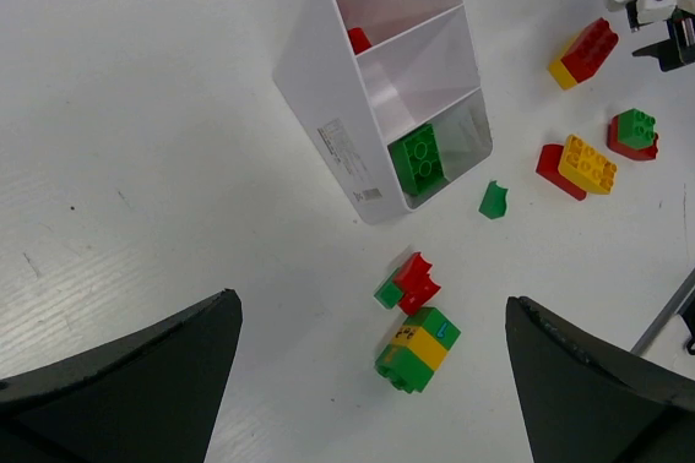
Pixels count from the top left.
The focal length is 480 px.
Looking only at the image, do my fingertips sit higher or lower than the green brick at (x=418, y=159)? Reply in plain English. In the image, the fingertips appear lower than the green brick at (x=418, y=159).
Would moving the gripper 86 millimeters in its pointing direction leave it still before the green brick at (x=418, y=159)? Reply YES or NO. YES
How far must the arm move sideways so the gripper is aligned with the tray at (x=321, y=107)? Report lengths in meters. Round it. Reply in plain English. Measured sideways from the fingers, the position of the tray at (x=321, y=107) is 0.04 meters to the left.
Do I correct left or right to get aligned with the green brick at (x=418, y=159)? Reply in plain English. In the photo, the green brick at (x=418, y=159) is found to the right of the gripper.
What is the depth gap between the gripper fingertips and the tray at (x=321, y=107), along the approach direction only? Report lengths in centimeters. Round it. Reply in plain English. The fingertips would draw even with the tray at (x=321, y=107) after a forward move of 20 centimeters.
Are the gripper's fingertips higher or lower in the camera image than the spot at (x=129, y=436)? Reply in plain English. In the camera image, the gripper's fingertips appear higher than the spot at (x=129, y=436).
